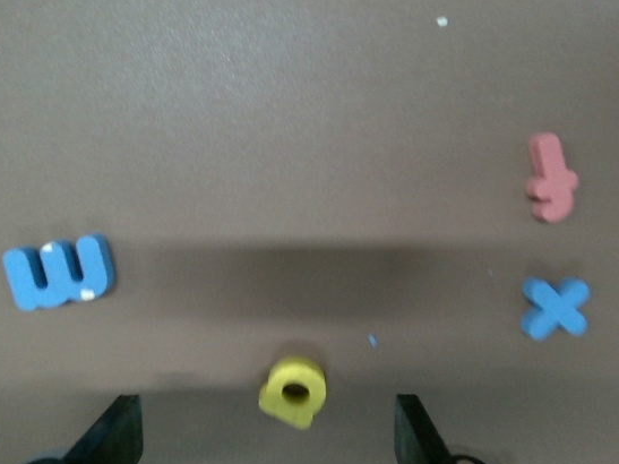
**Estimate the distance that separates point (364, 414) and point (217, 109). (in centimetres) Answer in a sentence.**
The vector from point (364, 414) to point (217, 109) has a length of 13.9 centimetres.

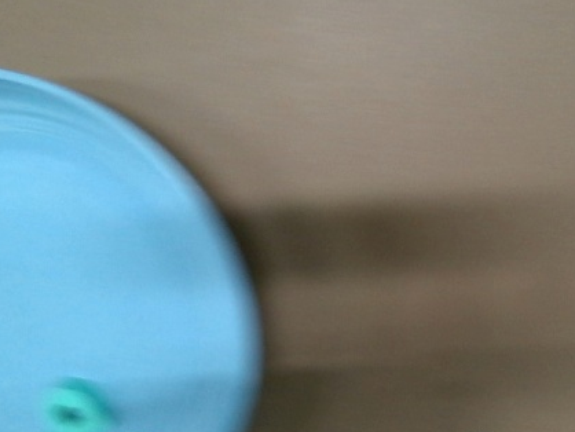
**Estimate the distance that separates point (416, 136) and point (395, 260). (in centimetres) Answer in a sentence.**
The vector from point (416, 136) to point (395, 260) has a length of 4.9 centimetres.

